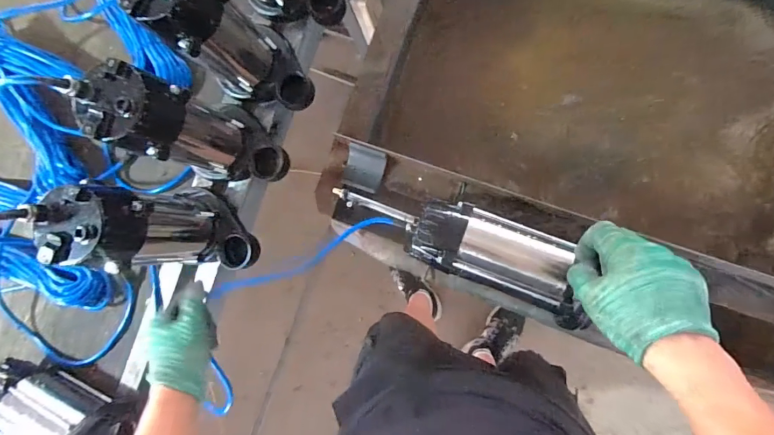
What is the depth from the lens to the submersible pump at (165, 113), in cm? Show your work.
Opposite edges: (67, 88), (290, 166)
True span across the view ≈ 31.2 cm
Apparent span = √((290 - 67)² + (166 - 88)²) = 236 px
Focal length ≈ 400 px
Depth = focal length × true span / apparent span = 400 × 31.2 / 236 = 52.9 cm
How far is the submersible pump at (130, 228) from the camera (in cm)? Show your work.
Opposite edges: (0, 220), (240, 220)
True span across the view ≈ 31.8 cm
Apparent span = 240 - 0 = 240 px
Depth = focal length × true span / apparent span = 400 × 31.8 / 240 = 53.0 cm
